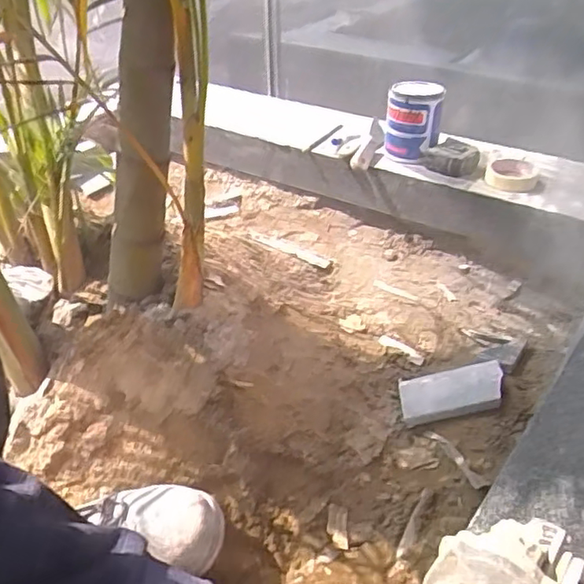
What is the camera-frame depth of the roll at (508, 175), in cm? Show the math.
Opposite edges: (485, 171), (538, 180)
True size parallel to the image plane ≈ 9.8 cm
Size in the image = √((538 - 485)² + (180 - 171)²) = 54 px
Focal length ≈ 590 px
Depth = focal length · true size / size in the image = 590 · 9.8 / 54 = 107.1 cm
